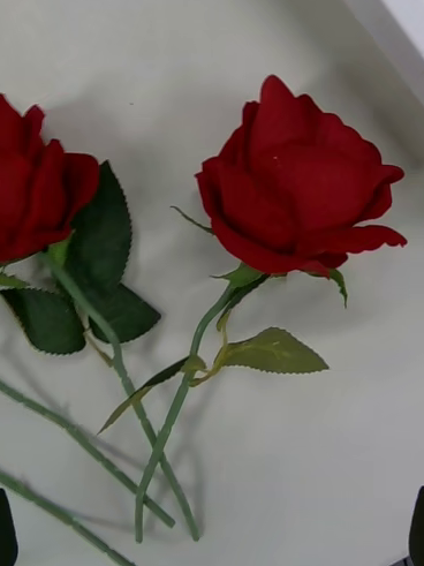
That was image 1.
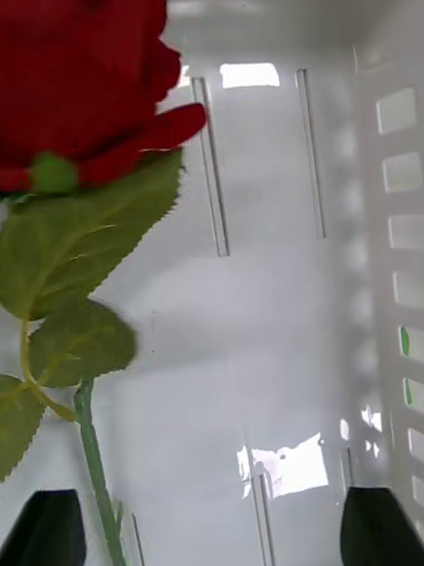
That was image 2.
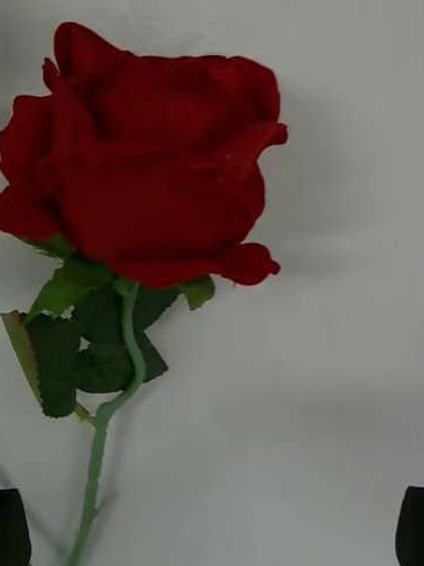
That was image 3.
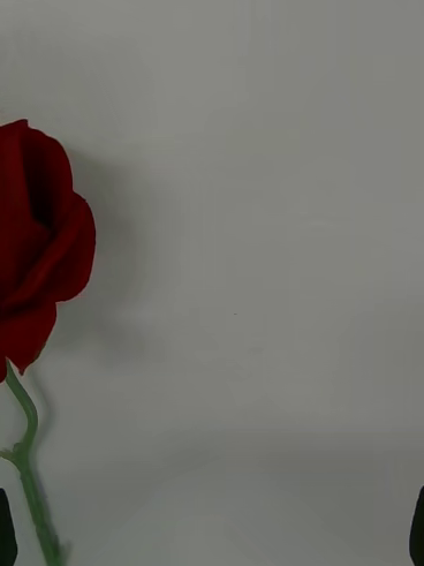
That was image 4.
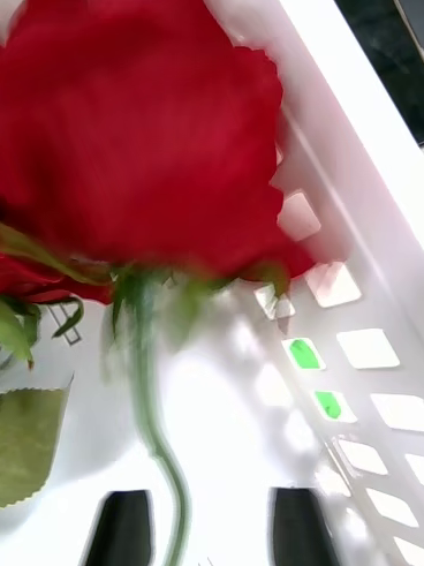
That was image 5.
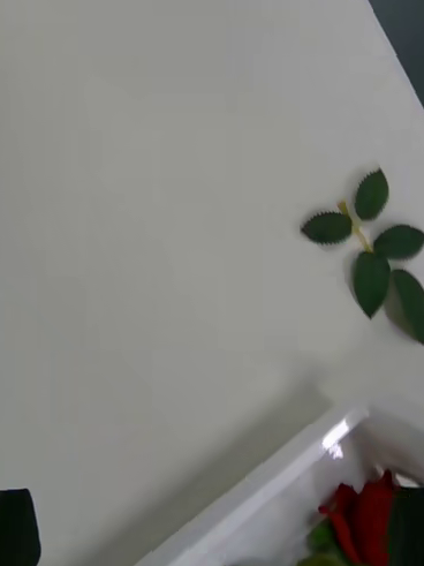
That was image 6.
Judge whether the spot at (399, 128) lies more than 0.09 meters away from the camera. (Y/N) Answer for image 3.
Y
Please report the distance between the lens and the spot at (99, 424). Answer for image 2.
0.189 meters
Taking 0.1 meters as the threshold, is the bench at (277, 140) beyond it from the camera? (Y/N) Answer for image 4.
Y
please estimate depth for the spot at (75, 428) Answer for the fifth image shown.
0.179 meters
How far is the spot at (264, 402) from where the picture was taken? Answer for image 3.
0.203 meters
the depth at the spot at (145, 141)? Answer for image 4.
0.173 meters
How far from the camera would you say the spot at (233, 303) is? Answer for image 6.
0.359 meters
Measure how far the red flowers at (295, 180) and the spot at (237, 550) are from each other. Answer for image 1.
0.291 meters
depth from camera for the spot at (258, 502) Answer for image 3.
0.221 meters
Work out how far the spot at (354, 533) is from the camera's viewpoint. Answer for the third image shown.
0.226 meters
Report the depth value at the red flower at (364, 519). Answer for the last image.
0.331 meters
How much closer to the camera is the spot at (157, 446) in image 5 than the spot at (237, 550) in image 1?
0.150 meters
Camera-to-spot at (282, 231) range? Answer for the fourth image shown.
0.182 meters
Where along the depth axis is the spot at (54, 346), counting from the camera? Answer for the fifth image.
0.181 meters
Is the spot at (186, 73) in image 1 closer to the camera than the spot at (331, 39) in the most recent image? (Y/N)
Y
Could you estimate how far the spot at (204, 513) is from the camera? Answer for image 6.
0.323 meters
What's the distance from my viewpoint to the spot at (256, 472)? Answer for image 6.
0.336 meters
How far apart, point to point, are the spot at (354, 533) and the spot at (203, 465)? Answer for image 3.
0.085 meters
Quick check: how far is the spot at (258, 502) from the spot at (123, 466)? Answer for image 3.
0.068 meters
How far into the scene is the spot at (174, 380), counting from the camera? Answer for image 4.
0.198 meters
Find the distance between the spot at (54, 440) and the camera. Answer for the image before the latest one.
0.136 meters
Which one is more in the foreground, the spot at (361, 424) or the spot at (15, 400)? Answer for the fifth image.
The spot at (15, 400)
